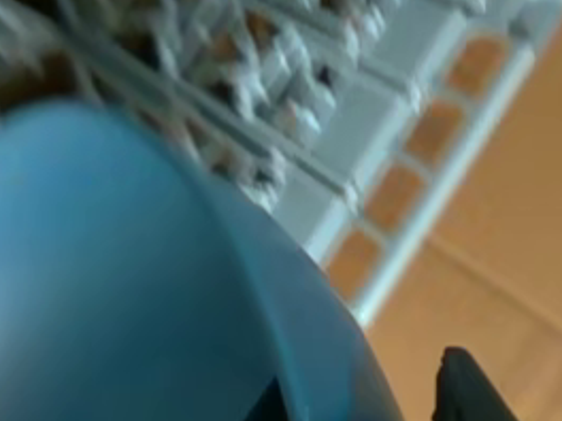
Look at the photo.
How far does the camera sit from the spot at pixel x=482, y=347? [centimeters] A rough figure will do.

46 cm.

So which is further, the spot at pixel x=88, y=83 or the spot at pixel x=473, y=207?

The spot at pixel x=473, y=207.

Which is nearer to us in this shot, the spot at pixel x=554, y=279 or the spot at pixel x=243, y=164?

The spot at pixel x=243, y=164.

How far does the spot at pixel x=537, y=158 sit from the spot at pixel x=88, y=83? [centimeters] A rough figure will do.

31 cm.

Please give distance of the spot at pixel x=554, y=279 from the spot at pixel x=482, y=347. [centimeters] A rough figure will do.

7 cm.

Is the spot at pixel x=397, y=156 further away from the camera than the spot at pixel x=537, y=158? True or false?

False.

